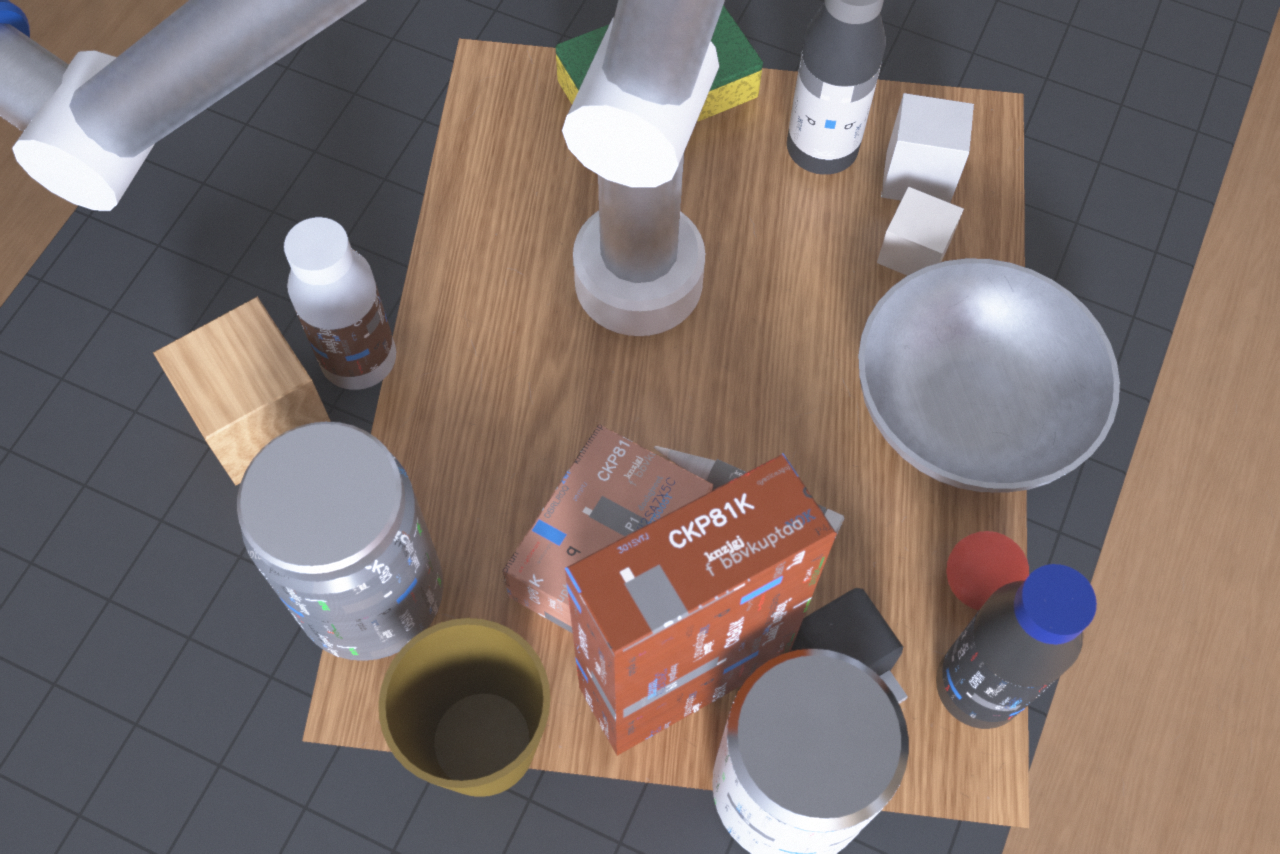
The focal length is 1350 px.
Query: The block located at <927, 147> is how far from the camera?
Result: It's roughly 743 mm from the lens.
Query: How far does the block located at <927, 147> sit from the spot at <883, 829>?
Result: approx 362 mm
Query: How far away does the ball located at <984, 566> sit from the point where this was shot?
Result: It's roughly 653 mm from the lens.
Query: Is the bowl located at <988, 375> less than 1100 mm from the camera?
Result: yes
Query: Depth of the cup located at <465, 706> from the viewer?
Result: About 656 mm.
